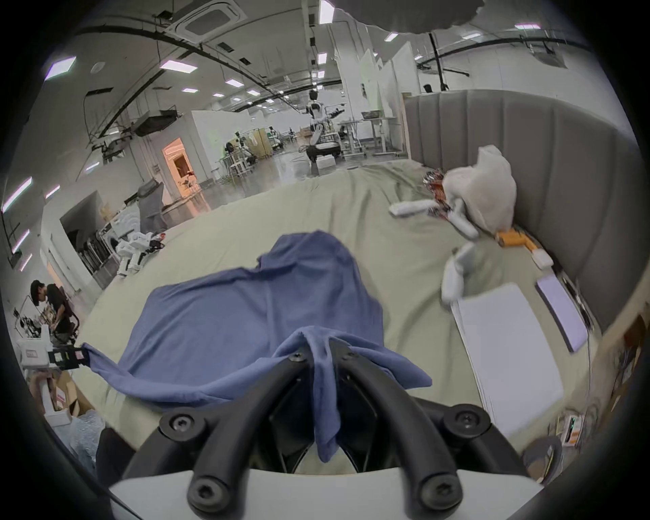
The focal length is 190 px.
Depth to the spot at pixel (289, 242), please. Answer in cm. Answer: Somewhere near 43.0 centimetres.
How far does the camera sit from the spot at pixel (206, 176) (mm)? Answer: About 5465 millimetres.
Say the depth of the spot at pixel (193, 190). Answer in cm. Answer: I'd estimate 544.5 centimetres.
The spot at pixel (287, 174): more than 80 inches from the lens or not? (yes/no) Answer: Yes
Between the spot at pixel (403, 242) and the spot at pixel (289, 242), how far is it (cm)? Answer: Straight line: 25.4 centimetres.
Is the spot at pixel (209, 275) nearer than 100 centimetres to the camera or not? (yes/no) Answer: Yes
